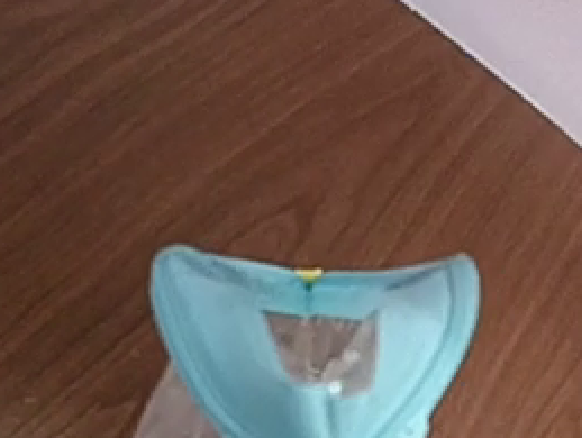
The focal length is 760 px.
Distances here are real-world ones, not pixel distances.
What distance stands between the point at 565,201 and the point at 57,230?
34.4 cm

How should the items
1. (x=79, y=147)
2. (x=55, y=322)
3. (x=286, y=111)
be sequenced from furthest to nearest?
1. (x=286, y=111)
2. (x=79, y=147)
3. (x=55, y=322)

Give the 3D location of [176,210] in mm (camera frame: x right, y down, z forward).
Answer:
(-56, -5, 369)

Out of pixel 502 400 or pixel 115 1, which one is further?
pixel 115 1

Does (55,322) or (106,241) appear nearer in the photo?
(55,322)

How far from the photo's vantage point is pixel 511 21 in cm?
57.3

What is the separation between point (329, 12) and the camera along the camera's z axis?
1.732ft

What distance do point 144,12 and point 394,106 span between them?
0.170 m

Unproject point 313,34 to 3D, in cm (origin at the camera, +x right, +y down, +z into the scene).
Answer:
(1.5, -12.5, 50.2)

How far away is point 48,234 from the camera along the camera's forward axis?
13.08 inches

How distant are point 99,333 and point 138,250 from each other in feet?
0.159

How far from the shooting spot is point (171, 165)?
0.386 meters

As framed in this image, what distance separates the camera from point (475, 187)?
47.2cm

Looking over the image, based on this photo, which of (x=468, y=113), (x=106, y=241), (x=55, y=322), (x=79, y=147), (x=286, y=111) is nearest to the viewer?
(x=55, y=322)

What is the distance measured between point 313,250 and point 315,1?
0.224 meters

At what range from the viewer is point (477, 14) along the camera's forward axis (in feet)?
1.913

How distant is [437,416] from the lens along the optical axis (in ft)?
1.162

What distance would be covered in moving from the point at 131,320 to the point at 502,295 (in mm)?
216

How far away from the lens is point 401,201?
1.430 ft

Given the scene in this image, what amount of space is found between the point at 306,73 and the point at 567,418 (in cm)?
26.1

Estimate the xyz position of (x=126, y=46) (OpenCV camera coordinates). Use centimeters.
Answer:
(-9.5, -10.1, 42.7)

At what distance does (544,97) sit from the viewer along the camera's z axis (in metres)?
0.592

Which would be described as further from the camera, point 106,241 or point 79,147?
point 79,147
